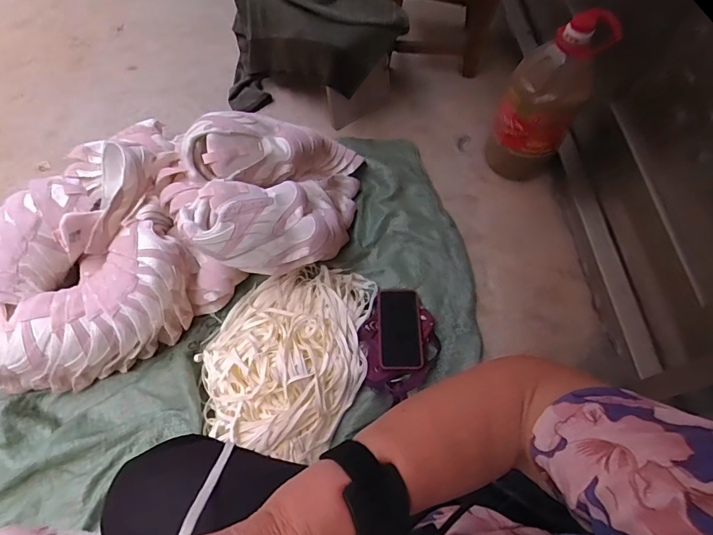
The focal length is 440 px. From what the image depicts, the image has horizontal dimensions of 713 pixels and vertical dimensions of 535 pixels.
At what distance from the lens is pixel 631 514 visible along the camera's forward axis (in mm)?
203

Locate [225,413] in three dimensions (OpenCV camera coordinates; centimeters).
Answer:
(-23.0, 25.6, 75.7)

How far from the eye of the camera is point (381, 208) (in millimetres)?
1027

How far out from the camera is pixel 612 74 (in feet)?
3.25

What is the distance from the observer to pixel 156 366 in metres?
0.84

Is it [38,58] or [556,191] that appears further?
[38,58]

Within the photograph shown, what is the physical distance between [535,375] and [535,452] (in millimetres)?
50

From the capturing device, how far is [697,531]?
18.0 cm

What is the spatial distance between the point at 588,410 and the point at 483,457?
6.9 cm

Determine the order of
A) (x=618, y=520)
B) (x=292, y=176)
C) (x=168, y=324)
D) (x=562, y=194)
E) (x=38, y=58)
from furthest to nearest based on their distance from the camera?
(x=38, y=58), (x=562, y=194), (x=292, y=176), (x=168, y=324), (x=618, y=520)

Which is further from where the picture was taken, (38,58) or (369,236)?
(38,58)

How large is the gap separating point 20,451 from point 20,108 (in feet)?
2.80

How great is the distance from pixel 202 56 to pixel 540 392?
127.5 centimetres

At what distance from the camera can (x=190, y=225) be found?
0.70 meters

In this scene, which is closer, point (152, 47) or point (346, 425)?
point (346, 425)

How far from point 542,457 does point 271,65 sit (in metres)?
1.08

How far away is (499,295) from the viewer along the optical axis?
0.94 metres

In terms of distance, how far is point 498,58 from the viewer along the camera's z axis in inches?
44.57

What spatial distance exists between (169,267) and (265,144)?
28.1 cm

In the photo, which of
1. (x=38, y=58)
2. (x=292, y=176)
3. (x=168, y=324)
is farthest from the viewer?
(x=38, y=58)

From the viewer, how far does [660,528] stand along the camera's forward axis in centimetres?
19.0

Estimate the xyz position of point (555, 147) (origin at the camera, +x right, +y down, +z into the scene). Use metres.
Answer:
(0.460, -0.276, 1.040)

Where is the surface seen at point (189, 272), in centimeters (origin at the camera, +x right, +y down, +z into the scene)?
(-31.9, 1.1, 83.3)
